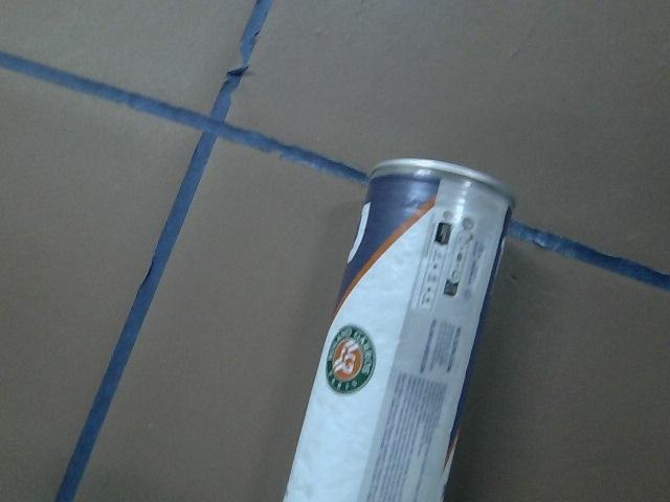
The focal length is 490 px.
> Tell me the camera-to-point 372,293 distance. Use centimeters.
I'd say 22.3 centimetres.
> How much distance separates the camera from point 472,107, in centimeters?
Point 472,107 sits about 30.3 centimetres away.
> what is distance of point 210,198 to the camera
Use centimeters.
It's 30.0 centimetres away.
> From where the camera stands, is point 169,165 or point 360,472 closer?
I'd say point 360,472.
